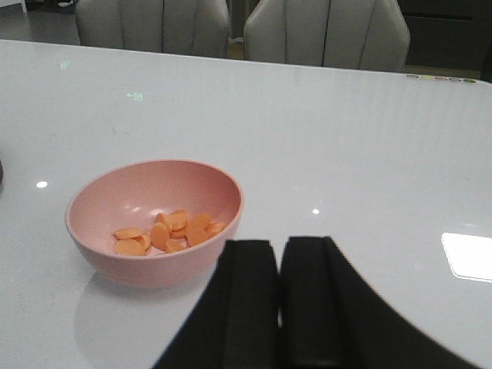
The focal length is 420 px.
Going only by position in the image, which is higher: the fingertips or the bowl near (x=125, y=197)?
the bowl near (x=125, y=197)

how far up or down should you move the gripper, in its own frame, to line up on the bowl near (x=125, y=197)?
9.5cm down

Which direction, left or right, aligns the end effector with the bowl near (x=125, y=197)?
left

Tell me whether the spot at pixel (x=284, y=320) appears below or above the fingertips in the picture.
below

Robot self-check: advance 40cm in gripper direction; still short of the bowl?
no

